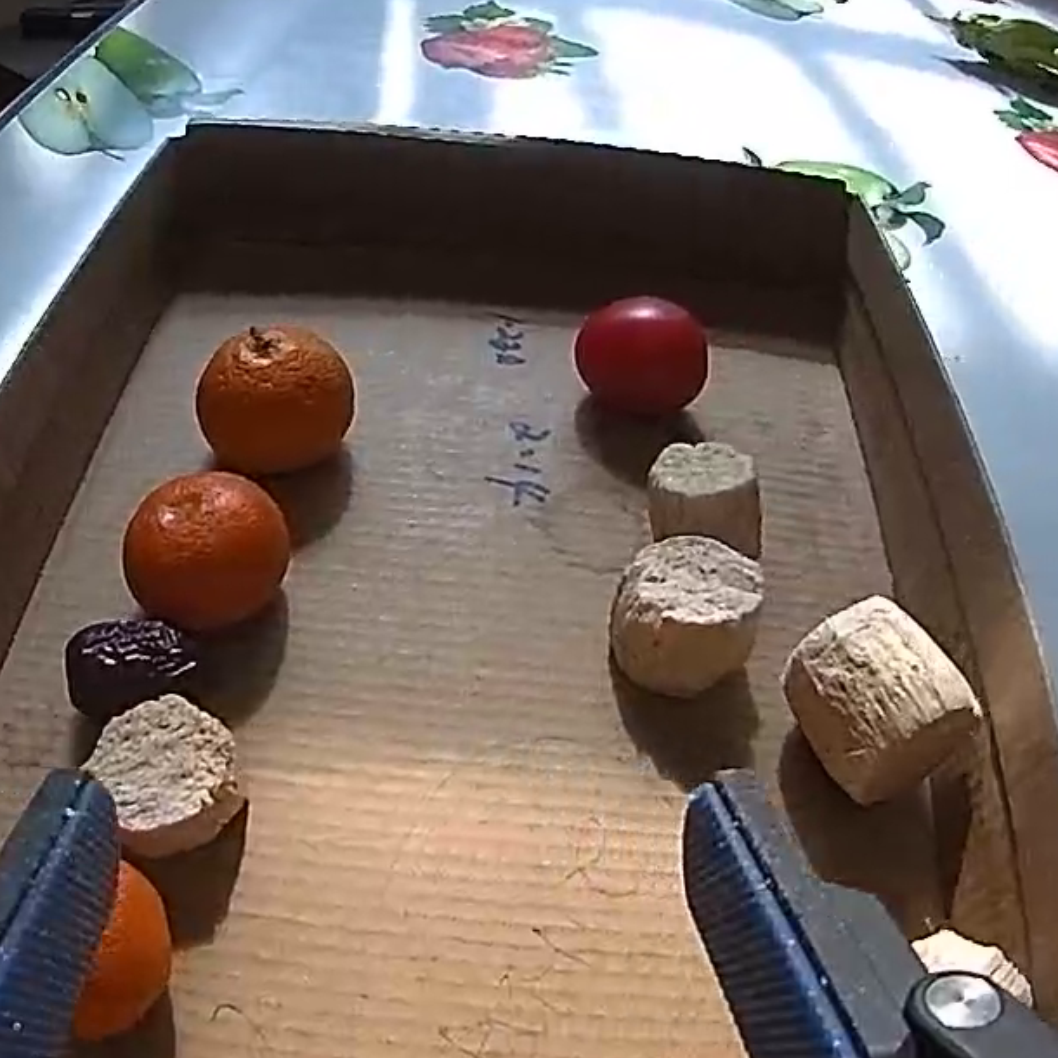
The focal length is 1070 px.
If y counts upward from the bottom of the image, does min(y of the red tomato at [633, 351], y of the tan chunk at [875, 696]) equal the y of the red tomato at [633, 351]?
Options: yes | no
no
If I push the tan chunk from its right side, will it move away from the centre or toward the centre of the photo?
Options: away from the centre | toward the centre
toward the centre
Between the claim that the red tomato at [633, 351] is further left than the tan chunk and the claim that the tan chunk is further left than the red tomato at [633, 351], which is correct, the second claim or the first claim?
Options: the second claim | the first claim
the first claim
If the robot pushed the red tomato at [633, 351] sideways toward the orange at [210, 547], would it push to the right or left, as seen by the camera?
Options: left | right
left
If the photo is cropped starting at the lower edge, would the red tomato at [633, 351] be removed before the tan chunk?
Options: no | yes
no
